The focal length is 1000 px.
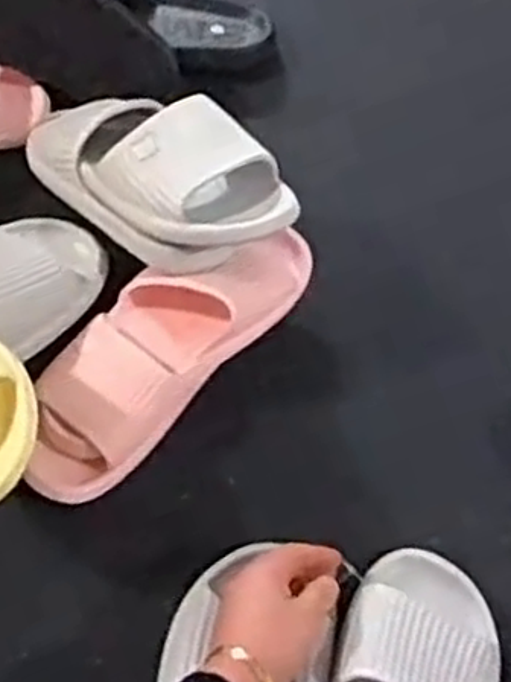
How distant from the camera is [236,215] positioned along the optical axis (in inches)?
30.33

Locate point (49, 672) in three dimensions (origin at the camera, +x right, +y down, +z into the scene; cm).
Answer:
(-15.7, 25.2, 73.4)

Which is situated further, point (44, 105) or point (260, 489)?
point (44, 105)

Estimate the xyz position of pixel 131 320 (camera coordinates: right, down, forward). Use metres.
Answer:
(-0.099, -0.016, 0.787)

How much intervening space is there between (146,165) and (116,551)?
29.6cm

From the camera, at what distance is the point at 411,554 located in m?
0.740

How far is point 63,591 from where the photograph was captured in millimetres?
750

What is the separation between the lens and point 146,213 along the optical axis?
768 mm

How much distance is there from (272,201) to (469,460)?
0.256m

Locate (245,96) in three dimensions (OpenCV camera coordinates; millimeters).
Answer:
(-12, -252, 1056)

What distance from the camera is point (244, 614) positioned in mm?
620

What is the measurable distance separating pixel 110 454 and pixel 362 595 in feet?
0.687

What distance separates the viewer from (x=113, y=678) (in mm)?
740

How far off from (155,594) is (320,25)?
61.4 centimetres

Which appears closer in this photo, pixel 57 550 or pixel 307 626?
pixel 307 626

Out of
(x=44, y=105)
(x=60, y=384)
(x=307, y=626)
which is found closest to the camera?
(x=307, y=626)

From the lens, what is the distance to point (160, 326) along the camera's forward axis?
78.6 centimetres

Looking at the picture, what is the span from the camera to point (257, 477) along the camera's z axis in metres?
0.780

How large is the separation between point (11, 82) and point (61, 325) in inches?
11.96

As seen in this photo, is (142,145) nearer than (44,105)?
Yes

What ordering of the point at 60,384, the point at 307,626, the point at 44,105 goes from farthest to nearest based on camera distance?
1. the point at 44,105
2. the point at 60,384
3. the point at 307,626

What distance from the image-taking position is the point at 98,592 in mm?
753

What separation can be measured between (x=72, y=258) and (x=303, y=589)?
1.122ft
